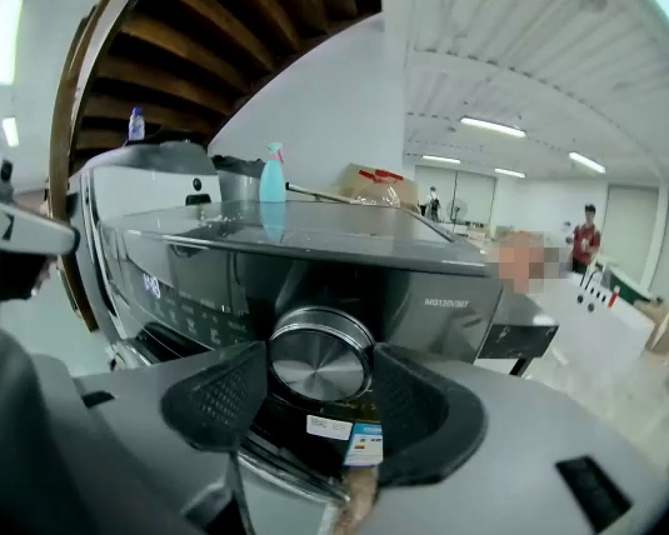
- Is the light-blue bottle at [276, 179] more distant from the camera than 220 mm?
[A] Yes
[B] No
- A
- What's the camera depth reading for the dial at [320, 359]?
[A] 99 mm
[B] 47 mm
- A
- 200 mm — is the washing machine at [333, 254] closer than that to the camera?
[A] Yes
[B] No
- A
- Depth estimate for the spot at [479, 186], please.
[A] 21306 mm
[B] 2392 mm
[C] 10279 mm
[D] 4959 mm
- D
